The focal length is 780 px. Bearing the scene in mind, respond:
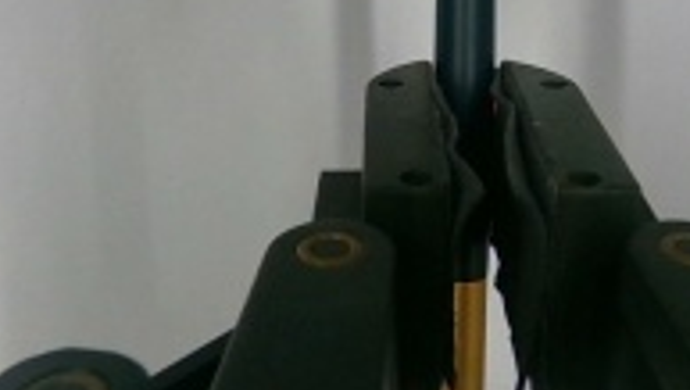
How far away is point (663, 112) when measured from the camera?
15.8 centimetres

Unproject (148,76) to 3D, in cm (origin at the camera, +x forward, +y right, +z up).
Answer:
(16.9, -4.2, 2.5)

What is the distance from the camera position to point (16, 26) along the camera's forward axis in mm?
171

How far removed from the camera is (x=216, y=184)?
0.171m

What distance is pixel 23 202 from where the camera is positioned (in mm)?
176

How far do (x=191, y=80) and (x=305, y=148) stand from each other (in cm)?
2.8

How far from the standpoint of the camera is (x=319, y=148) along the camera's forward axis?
0.167 meters

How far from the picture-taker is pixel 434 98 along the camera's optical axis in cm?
9.0

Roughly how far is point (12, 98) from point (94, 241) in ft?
0.116

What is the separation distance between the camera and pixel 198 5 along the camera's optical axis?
0.166 meters

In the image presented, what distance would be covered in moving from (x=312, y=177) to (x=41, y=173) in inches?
2.34

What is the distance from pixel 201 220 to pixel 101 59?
40 millimetres

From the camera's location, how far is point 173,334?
17.7 centimetres

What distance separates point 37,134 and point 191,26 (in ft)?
0.135

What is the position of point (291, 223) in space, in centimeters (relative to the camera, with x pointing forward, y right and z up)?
(17.1, -1.1, -0.6)

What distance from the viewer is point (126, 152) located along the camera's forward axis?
172 mm

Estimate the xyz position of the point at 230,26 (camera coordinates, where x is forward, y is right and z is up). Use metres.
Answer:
(0.166, -0.024, 0.036)
